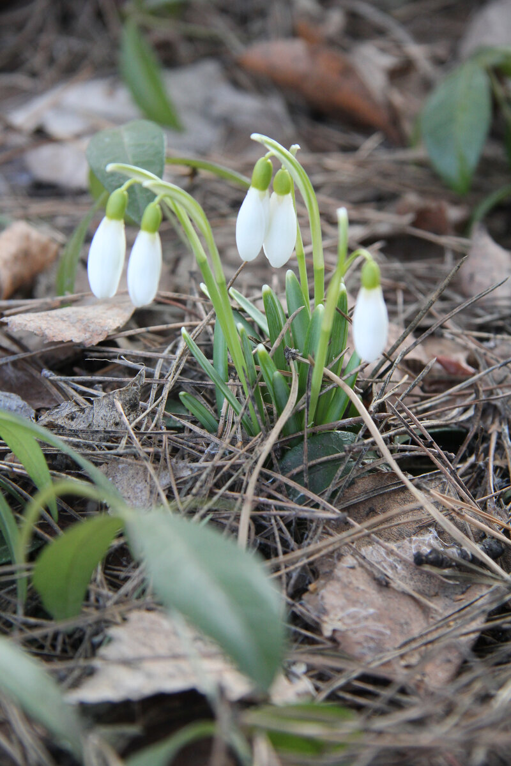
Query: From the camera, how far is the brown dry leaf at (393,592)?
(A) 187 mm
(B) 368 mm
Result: A
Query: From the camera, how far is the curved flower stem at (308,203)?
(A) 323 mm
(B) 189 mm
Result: B
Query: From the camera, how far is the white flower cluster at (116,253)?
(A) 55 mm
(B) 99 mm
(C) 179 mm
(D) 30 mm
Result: C
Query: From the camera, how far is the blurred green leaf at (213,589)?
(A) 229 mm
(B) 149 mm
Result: B
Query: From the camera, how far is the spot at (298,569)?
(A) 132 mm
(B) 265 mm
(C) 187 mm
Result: C
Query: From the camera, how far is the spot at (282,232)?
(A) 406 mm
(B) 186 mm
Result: B
